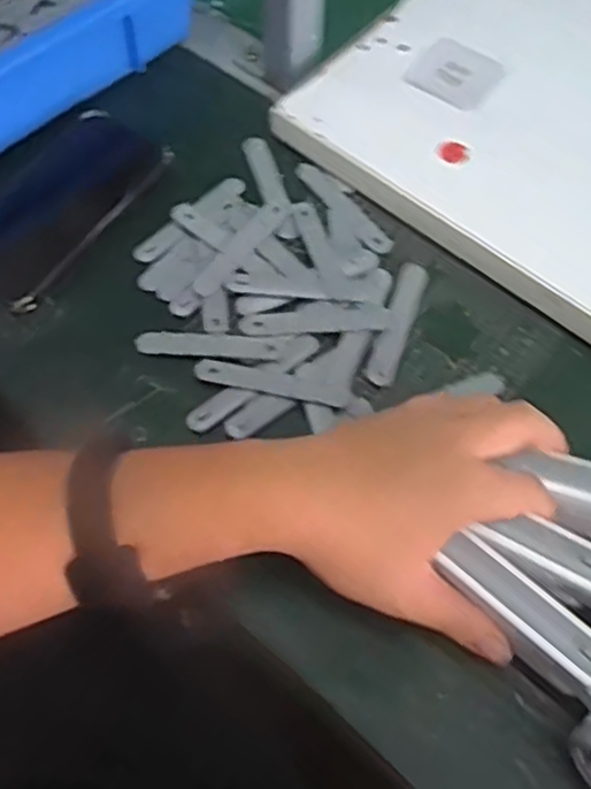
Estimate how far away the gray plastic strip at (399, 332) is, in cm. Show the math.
Edge pixels: (417, 264), (375, 385)
Physical size ≈ 8.2 cm
Size in pixels = √((417 − 375)² + (385 − 264)²) = 128 px
Focal length ≈ 780 px
Depth = focal length × physical size ÷ size in pixels = 780 × 8.2 ÷ 128 = 50.0 cm
